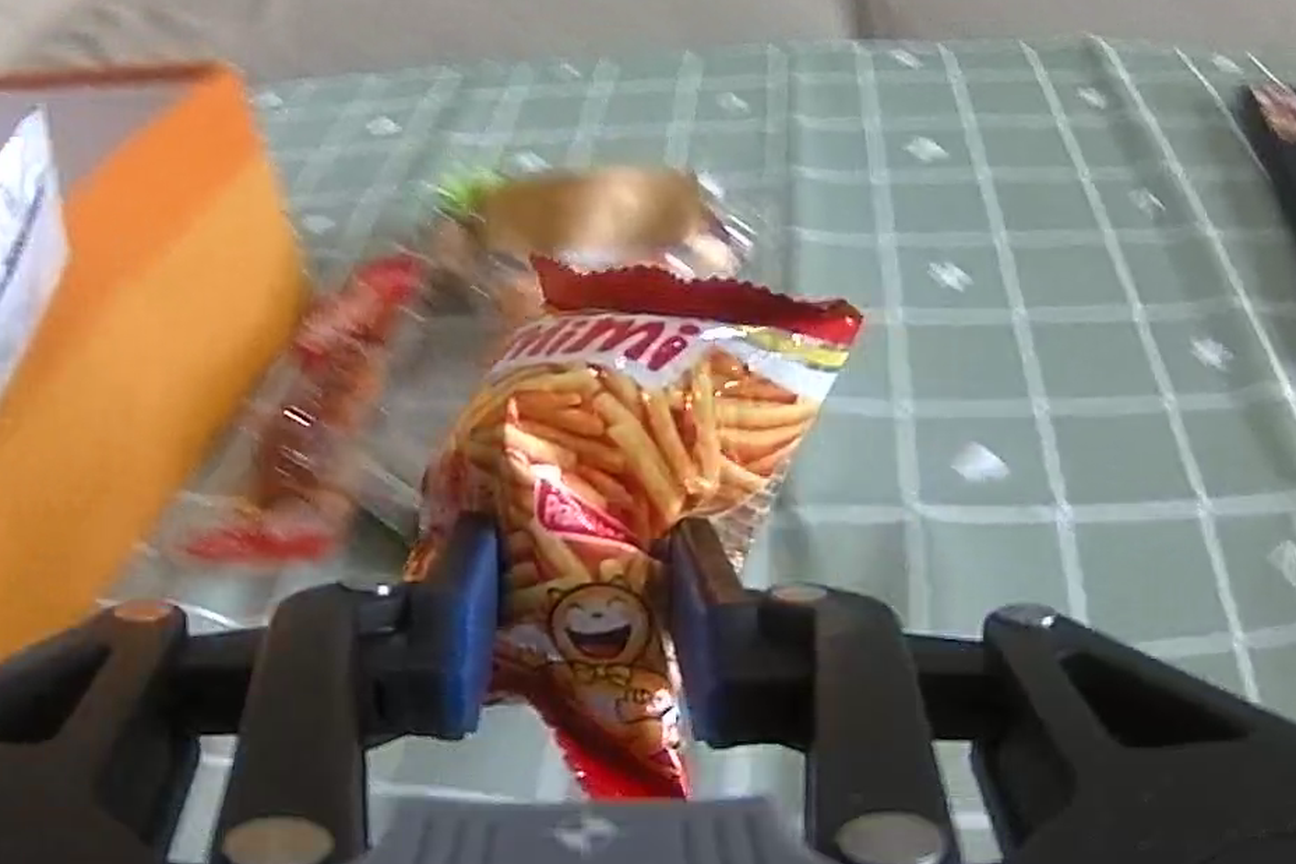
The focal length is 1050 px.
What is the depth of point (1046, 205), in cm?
41.1
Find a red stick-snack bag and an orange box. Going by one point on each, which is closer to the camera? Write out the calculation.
Red stick-snack bag: pixel (661, 398), depth ~ 14.2 cm
Orange box: pixel (180, 296), depth ~ 34.9 cm
Depths: 14.2 < 34.9
Closer to the camera: red stick-snack bag
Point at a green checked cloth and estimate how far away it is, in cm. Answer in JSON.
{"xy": [1095, 404], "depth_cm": 32.0}
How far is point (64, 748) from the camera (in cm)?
6.3
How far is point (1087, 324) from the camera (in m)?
0.351
